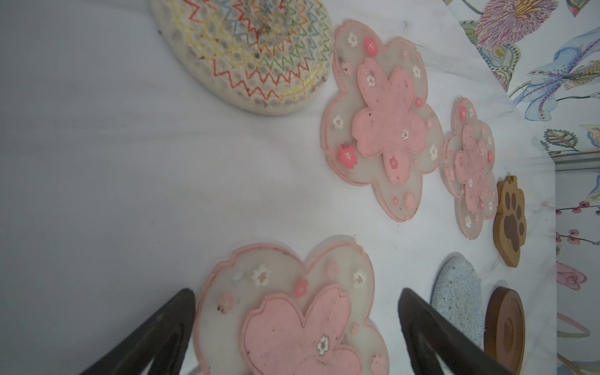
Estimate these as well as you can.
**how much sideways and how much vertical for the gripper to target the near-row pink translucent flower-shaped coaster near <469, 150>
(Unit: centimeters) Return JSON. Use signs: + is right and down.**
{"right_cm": 21.7, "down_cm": -0.4}

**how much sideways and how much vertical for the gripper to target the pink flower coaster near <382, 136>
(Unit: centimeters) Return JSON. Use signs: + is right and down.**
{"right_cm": 7.3, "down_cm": -4.2}

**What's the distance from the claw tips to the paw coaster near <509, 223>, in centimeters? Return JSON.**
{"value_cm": 37.5}

